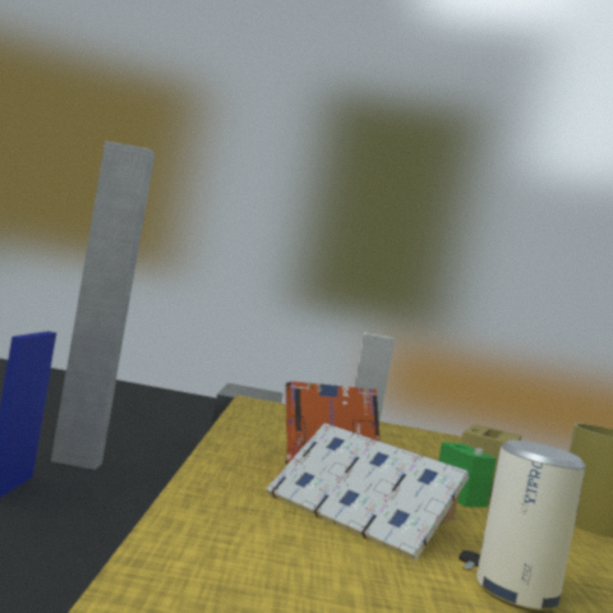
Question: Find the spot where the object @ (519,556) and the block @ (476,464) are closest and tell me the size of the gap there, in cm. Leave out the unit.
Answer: 19.1

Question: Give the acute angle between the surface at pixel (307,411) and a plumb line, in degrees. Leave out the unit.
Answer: 23

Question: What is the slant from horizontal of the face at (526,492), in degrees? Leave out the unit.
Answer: 90

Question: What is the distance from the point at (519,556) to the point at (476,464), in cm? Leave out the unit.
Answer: 25.8

